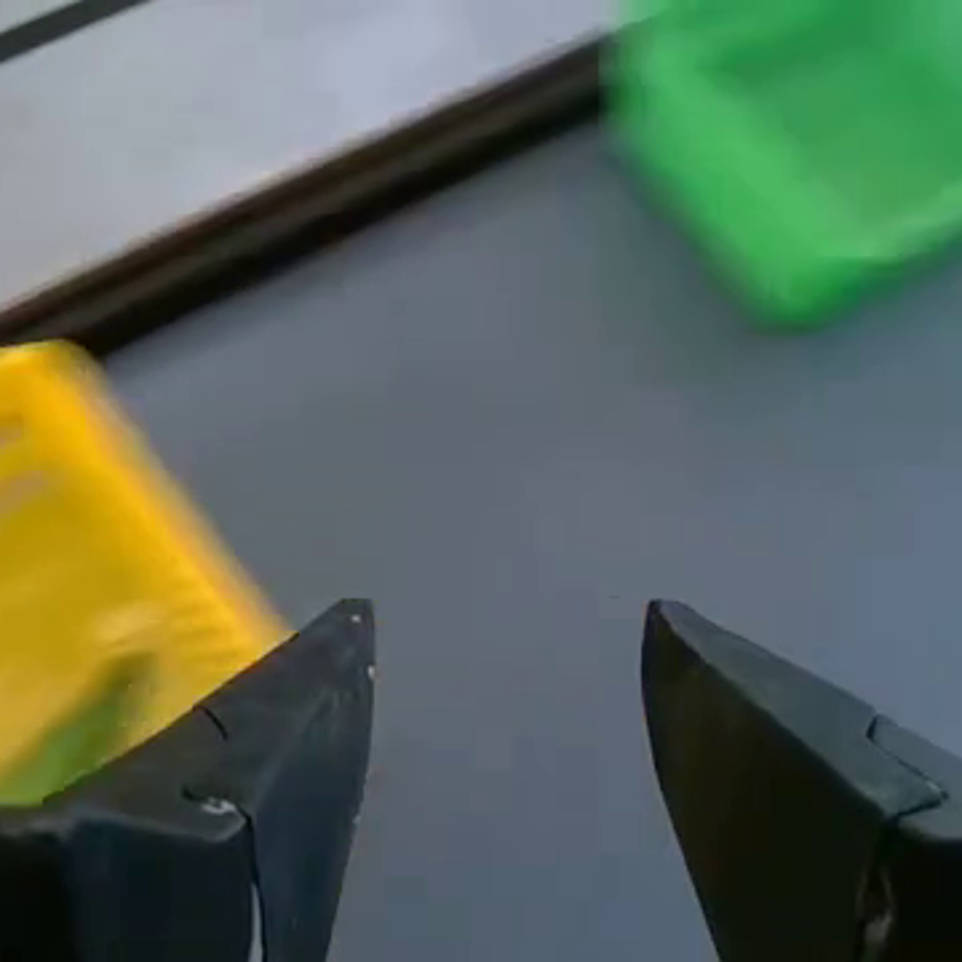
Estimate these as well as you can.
Question: which way to slide the green basket near [840, 124] so it lines up with the gripper, left or right in the photo?
Answer: left

Question: Up or down: which image direction moves the gripper away from the green basket near [840, 124]?
Answer: down

Question: Does pushing the gripper 0.5 metres ahead make its fingertips undershoot the green basket near [840, 124]? True or false?
Answer: false

